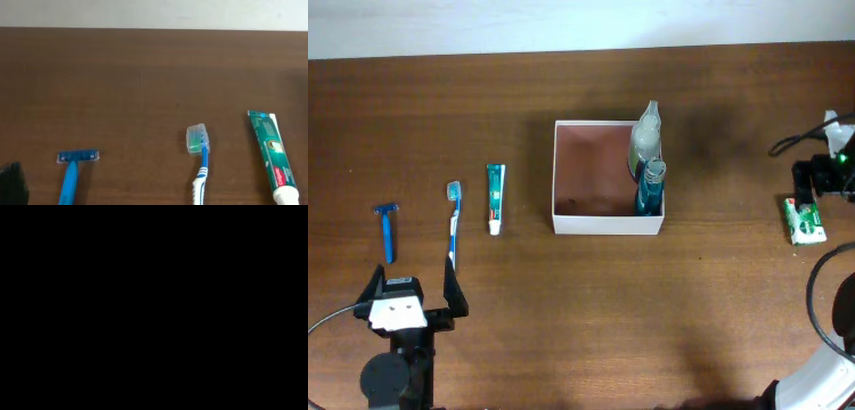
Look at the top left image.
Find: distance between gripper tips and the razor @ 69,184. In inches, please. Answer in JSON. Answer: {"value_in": 8.6}
